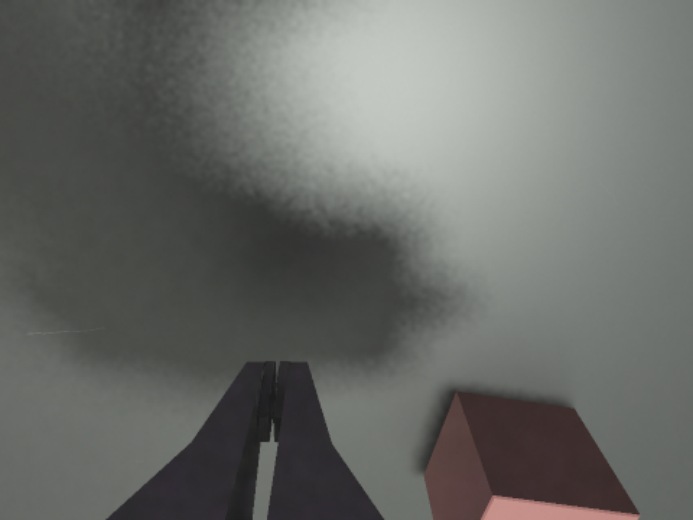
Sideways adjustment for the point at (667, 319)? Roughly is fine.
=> Approximately 10 centimetres right.
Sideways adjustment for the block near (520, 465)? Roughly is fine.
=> Approximately 6 centimetres right.
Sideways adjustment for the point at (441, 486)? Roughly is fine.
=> Approximately 4 centimetres right.
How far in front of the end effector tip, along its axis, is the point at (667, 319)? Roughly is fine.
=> Something like 2 centimetres.
